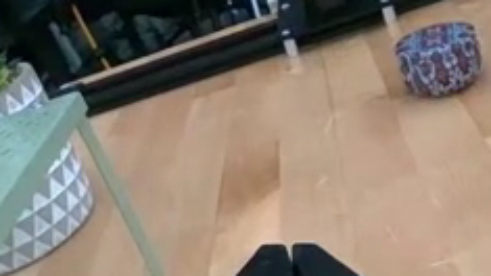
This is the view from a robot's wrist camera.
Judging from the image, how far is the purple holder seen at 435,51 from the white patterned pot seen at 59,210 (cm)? Approximately 31.4 cm.
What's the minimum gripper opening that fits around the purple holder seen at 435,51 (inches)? Approximately 2.3 in.
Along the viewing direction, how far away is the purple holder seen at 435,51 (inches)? Approximately 20.1 in.
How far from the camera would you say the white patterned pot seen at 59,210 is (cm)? Approximately 53.3 cm.
